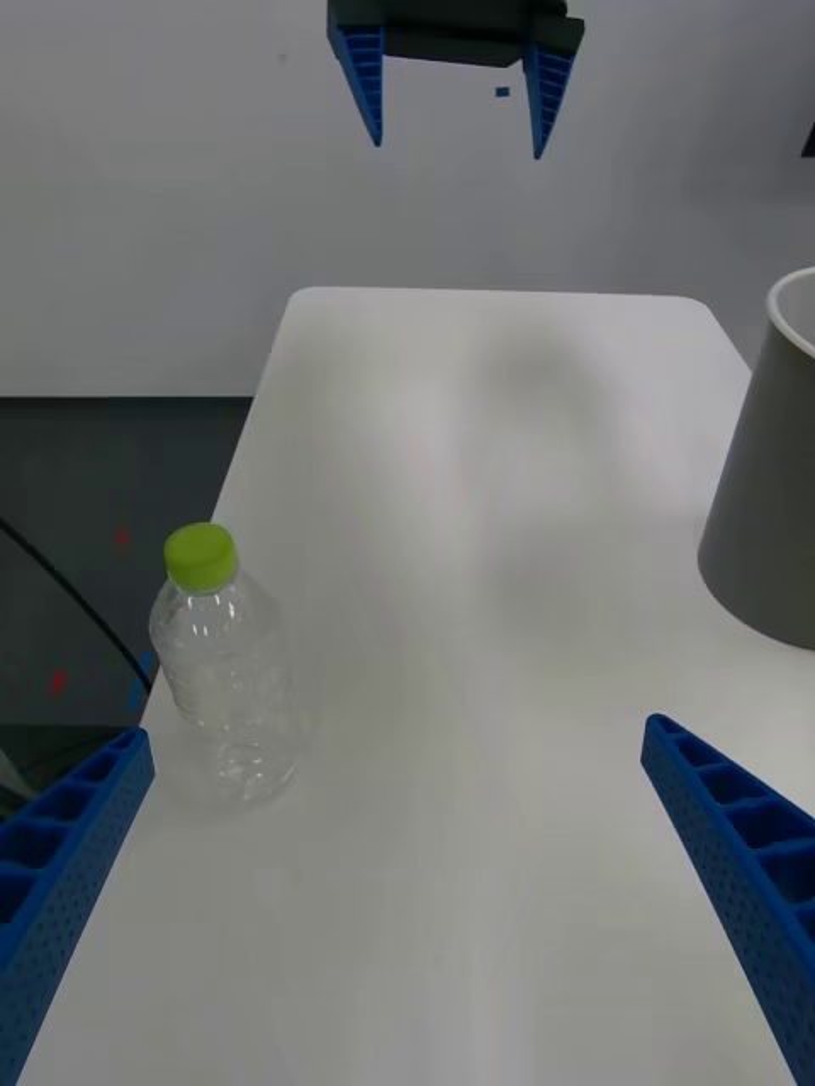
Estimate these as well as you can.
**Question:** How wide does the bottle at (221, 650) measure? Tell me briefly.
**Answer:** 5.9 cm or so.

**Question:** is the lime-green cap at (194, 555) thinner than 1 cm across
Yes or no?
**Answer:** no

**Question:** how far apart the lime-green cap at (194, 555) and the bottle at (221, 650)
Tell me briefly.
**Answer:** Roughly 4.9 cm.

